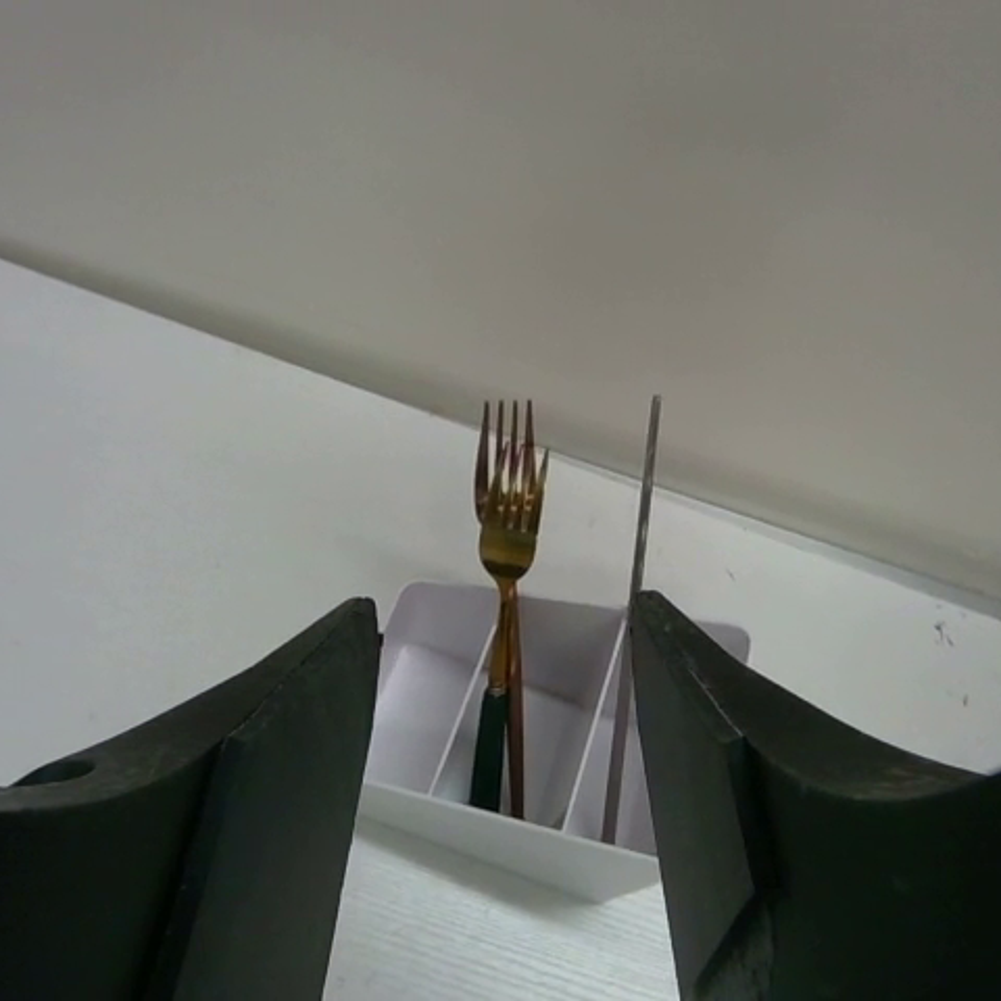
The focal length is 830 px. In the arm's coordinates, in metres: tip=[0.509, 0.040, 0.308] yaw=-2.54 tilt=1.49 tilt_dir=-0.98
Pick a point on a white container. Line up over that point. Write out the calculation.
White container: pixel (438, 630)
Where the gripper would land: (427, 900)
Error right in the image ≈ -0.005 m
Error up in the image ≈ 0.117 m
Image right, in the arm's axes = (cos(yaw), sin(yaw)) = (cos(-2.54), sin(-2.54)) = (-0.824, -0.566)
Image up, in the arm's axes = (-sin(yaw), cos(yaw)) = (0.566, -0.824)
Move = error right × image right + error up × image up = -0.005 × (-0.824, -0.566) + 0.117 × (0.566, -0.824) = (0.070, -0.094) m
New position = tip + move = (0.509, 0.040) + (0.070, -0.094) = (0.579, -0.054) m
Distance to move = √(0.070² + (-0.094)²) = 0.117 m
Lined up already (within 0.02 m)? 0.117 ≥ 0.02, so no
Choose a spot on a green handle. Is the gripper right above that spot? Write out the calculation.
Green handle: pixel (484, 780)
Where the gripper would land: (427, 900)
Error right in the image ≈ 0.021 m
Error up in the image ≈ 0.043 m
Image right, in the arm's axes = (cos(yaw), sin(yaw)) = (cos(-2.54), sin(-2.54)) = (-0.824, -0.566)
Image up, in the arm's axes = (-sin(yaw), cos(yaw)) = (0.566, -0.824)
Move = error right × image right + error up × image up = 0.021 × (-0.824, -0.566) + 0.043 × (0.566, -0.824) = (0.007, -0.047) m
New position = tip + move = (0.509, 0.040) + (0.007, -0.047) = (0.516, -0.007) m
Distance to move = √(0.007² + (-0.047)²) = 0.048 m
Lined up (within 0.02 m)? 0.048 ≥ 0.02, so no
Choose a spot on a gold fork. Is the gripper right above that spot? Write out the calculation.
Gold fork: pixel (509, 478)
Where the gripper would land: (427, 900)
Error right in the image ≈ 0.017 m
Error up in the image ≈ 0.135 m
Image right, in the arm's axes = (cos(yaw), sin(yaw)) = (cos(-2.54), sin(-2.54)) = (-0.824, -0.566)
Image up, in the arm's axes = (-sin(yaw), cos(yaw)) = (0.566, -0.824)
Move = error right × image right + error up × image up = 0.017 × (-0.824, -0.566) + 0.135 × (0.566, -0.824) = (0.062, -0.121) m
New position = tip + move = (0.509, 0.040) + (0.062, -0.121) = (0.571, -0.081) m
Distance to move = √(0.062² + (-0.121)²) = 0.136 m
Lined up (within 0.02 m)? 0.136 ≥ 0.02, so no
